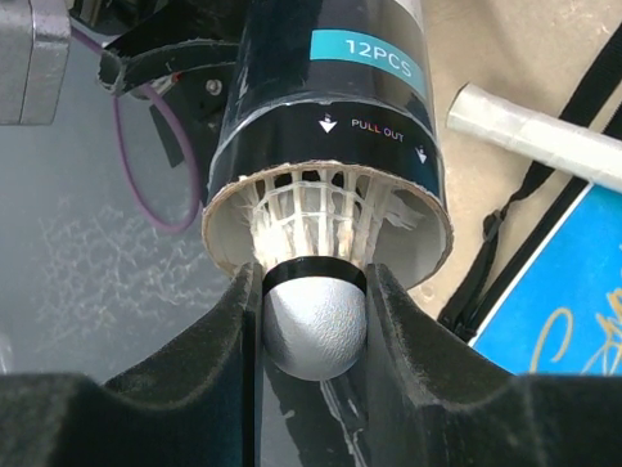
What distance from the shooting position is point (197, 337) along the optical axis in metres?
0.09

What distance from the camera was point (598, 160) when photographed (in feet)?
0.96

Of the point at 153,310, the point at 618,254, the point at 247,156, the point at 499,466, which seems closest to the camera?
the point at 499,466

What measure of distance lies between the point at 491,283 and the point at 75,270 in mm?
432

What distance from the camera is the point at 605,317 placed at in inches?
12.38

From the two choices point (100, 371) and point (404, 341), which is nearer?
point (404, 341)

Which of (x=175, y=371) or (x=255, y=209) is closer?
(x=175, y=371)

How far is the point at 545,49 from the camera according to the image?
0.34m

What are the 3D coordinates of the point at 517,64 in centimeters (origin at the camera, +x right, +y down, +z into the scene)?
(13.0, -10.6, 34.6)

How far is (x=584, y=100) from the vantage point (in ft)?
1.06

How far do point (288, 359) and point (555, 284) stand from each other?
246 mm

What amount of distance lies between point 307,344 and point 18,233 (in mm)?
619

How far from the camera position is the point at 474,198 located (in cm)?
36.4

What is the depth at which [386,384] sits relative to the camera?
0.09 meters

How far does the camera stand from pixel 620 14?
312 mm

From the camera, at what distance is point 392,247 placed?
164 millimetres

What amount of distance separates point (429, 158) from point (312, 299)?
0.05 meters

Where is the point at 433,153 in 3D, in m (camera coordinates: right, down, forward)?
(0.034, -0.022, 0.151)

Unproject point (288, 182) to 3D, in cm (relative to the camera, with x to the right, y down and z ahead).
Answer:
(-0.6, -1.3, 13.9)

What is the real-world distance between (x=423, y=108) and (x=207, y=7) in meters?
0.13

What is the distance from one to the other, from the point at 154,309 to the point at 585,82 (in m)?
0.40

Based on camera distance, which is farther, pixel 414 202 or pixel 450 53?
pixel 450 53

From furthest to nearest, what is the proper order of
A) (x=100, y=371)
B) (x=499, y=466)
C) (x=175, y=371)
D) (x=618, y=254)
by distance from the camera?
(x=100, y=371), (x=618, y=254), (x=175, y=371), (x=499, y=466)
